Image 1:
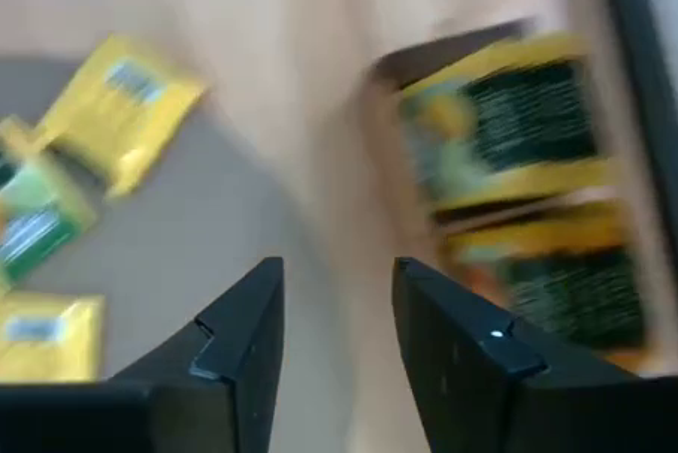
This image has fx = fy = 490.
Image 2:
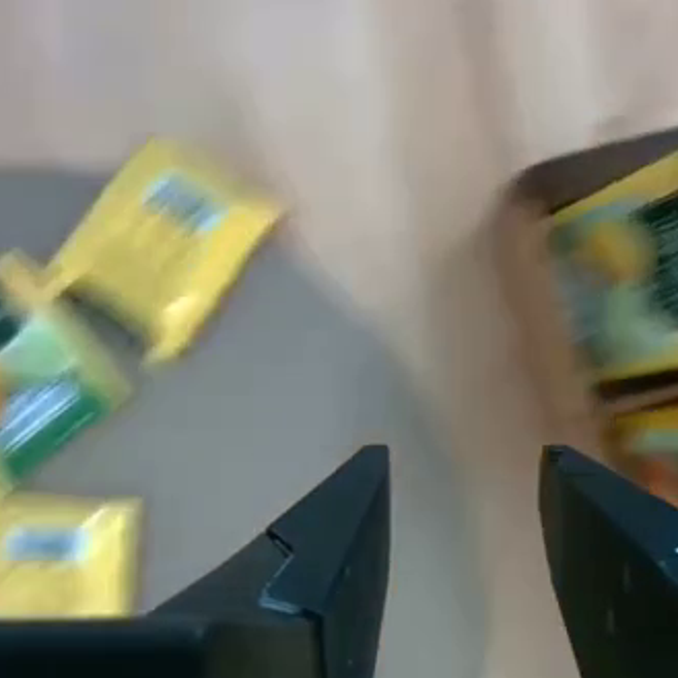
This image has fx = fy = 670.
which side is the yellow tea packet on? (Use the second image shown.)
Left.
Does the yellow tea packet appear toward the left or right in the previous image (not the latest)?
Left.
